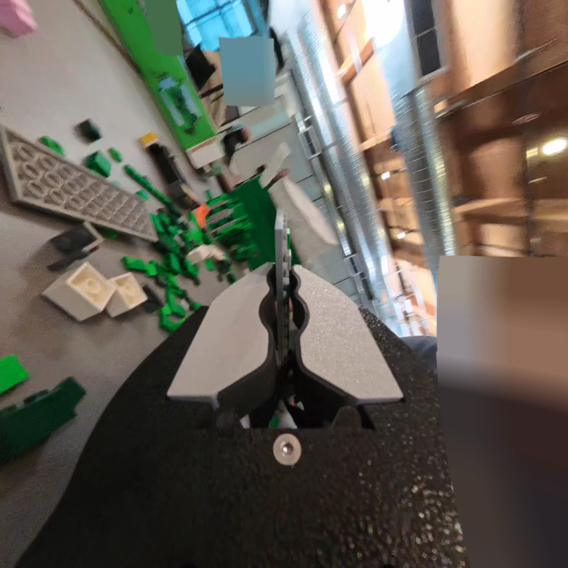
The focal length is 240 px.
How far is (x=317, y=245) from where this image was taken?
589mm

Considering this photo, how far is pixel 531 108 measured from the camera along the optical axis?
7.172ft

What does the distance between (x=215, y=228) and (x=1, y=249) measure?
0.33m

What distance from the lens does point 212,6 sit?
15.145 feet

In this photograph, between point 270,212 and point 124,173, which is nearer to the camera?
point 124,173

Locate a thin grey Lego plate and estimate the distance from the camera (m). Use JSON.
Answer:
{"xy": [281, 240], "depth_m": 0.103}

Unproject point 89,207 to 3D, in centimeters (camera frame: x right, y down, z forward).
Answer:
(-10.1, -4.0, 12.3)

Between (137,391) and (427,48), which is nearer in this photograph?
(137,391)

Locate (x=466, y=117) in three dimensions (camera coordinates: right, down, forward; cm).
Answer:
(212.1, -194.2, 277.6)

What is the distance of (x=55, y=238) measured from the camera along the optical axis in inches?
3.90

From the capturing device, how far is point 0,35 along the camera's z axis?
0.13 meters

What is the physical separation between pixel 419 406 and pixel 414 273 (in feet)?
17.66

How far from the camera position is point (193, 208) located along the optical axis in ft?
1.04

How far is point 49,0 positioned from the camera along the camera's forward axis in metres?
0.21

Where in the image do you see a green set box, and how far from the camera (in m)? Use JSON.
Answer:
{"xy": [172, 86], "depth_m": 0.440}

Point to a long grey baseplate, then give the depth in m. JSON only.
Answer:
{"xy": [70, 187], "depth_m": 0.116}

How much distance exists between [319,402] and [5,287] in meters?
0.11

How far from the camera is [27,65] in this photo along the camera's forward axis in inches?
5.46

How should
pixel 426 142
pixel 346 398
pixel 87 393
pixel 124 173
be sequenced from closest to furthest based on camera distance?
pixel 346 398 → pixel 87 393 → pixel 124 173 → pixel 426 142

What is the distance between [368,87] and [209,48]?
3362mm
